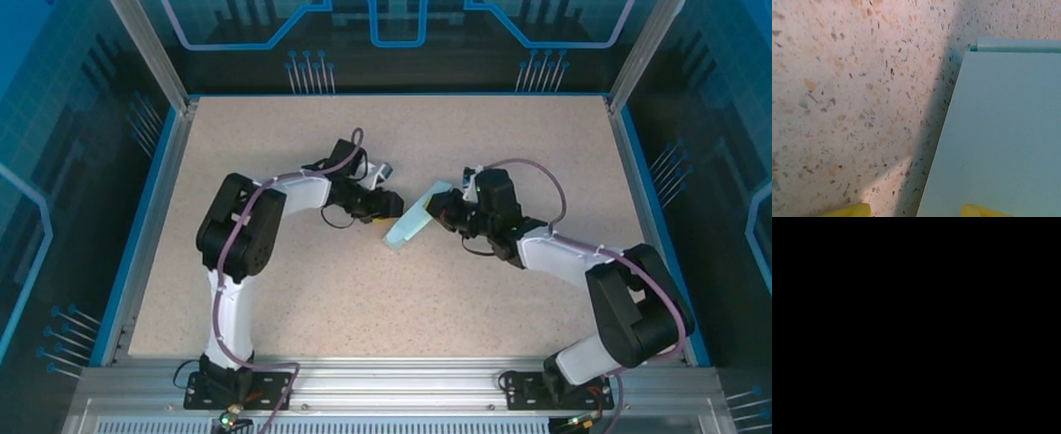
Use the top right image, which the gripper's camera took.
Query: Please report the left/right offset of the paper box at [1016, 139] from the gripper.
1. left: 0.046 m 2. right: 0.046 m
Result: 2.
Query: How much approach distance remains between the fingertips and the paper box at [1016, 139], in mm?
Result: 24 mm
